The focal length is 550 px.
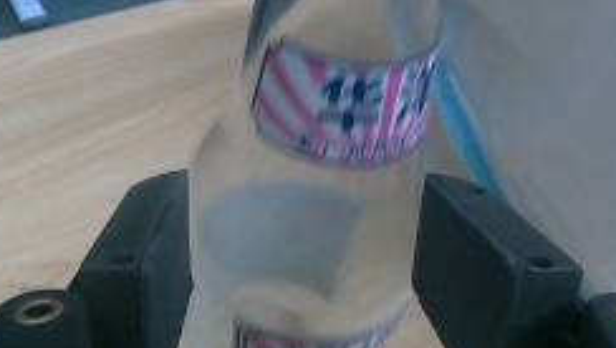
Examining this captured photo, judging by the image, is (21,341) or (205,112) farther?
(205,112)

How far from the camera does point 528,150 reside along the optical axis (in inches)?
8.32

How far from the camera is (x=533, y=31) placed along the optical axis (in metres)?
0.197

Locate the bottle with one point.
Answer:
(314, 228)

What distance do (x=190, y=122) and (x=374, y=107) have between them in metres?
0.244

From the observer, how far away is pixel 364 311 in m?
0.111

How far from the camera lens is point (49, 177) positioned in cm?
27.9

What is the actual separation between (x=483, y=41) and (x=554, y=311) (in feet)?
0.551

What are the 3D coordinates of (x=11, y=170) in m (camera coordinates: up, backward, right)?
(0.002, -0.279, -0.159)

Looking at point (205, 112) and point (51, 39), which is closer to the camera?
point (205, 112)

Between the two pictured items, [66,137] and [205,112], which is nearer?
[66,137]

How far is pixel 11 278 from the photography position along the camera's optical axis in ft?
0.770

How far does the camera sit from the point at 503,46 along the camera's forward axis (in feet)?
0.707

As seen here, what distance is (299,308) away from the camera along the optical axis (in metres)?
0.120

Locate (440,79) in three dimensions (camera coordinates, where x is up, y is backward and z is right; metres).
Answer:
(0.042, -0.256, 0.059)

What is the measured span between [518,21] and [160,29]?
259mm

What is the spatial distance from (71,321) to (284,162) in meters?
0.050

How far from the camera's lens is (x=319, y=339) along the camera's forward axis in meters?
0.124
